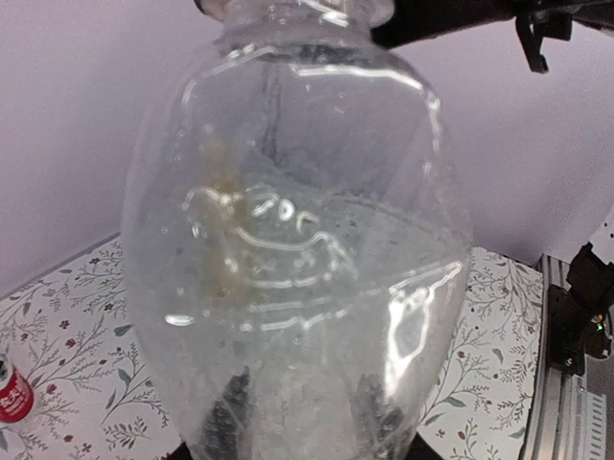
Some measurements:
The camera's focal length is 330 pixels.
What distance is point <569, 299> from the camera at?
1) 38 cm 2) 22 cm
1

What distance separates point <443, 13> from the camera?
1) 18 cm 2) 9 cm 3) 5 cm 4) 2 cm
2

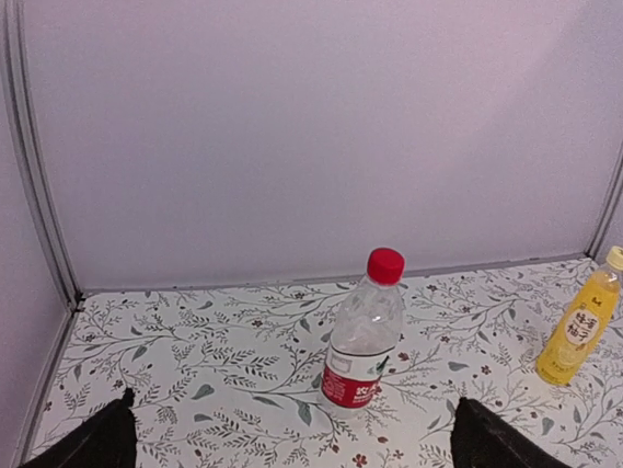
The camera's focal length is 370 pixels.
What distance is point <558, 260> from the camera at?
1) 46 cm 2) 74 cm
2

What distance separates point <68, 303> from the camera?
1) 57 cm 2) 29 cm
1

